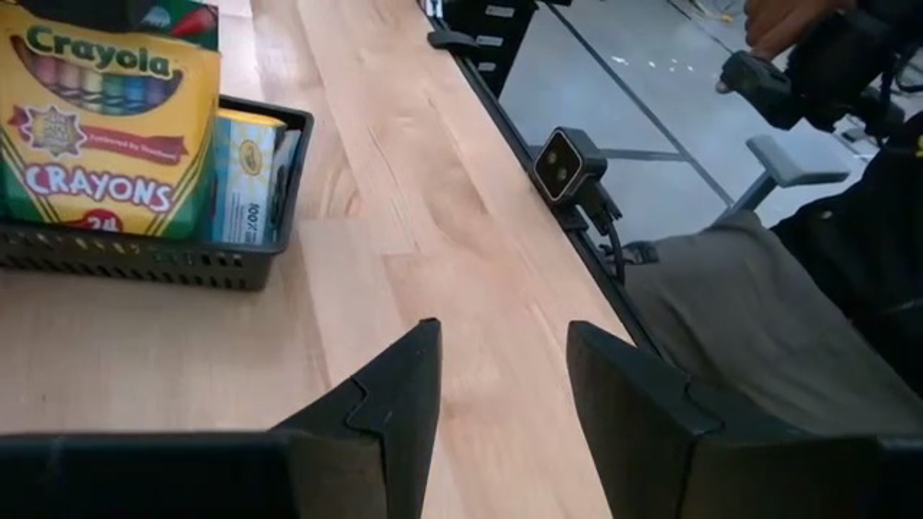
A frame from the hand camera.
Tell me the along-axis distance from the gripper's tips to the black tray located at (43, 247). (Unit: inches) -> 4.2 inches.
What is the distance that the fingertips are from the yellow crayon box located at (107, 94) in inches? -> 7.8 inches.
Quick one: lateral offset from the jaws to the black tray located at (43, 247) in inches? -> 8.1 inches left.
